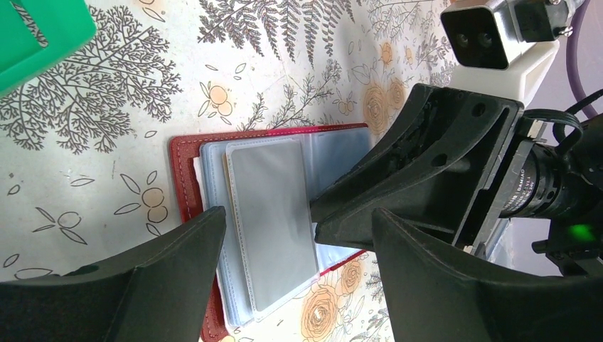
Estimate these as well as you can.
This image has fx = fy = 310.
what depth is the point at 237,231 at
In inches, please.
6

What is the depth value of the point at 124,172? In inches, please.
5

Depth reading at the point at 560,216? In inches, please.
9

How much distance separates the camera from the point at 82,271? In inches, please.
3

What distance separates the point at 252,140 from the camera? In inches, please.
7

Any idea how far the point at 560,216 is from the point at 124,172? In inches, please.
11

